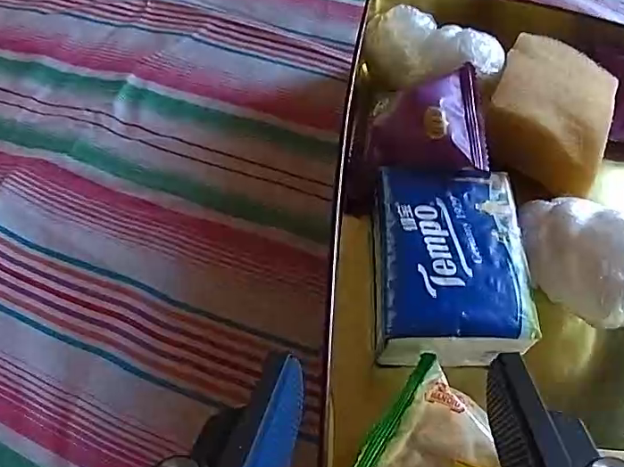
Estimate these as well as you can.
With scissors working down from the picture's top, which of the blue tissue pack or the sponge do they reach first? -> The sponge
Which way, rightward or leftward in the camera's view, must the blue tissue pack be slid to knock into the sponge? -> Rightward
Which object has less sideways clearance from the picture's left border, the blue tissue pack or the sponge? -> The blue tissue pack
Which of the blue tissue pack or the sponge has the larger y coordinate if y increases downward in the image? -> The blue tissue pack
